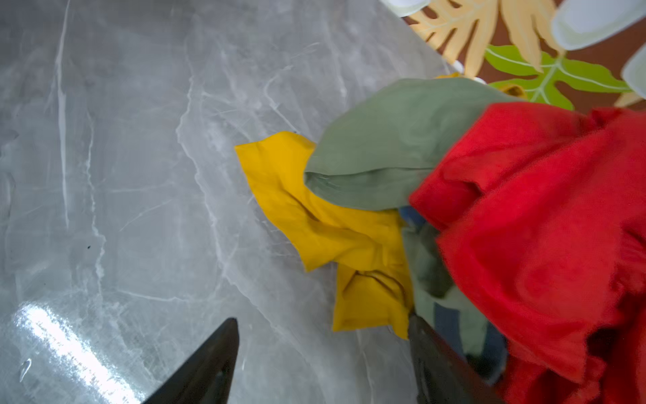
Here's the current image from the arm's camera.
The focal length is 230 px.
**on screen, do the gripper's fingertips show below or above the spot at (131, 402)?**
above

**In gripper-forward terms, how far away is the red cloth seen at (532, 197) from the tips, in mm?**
52 millimetres

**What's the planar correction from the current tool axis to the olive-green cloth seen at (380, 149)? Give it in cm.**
5.1 centimetres to the right, 3.8 centimetres up

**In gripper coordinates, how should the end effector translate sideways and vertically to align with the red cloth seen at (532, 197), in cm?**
12.0 centimetres to the right, 3.2 centimetres up

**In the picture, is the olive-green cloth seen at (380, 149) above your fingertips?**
yes

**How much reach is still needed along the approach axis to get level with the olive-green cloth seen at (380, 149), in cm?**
12.6 centimetres

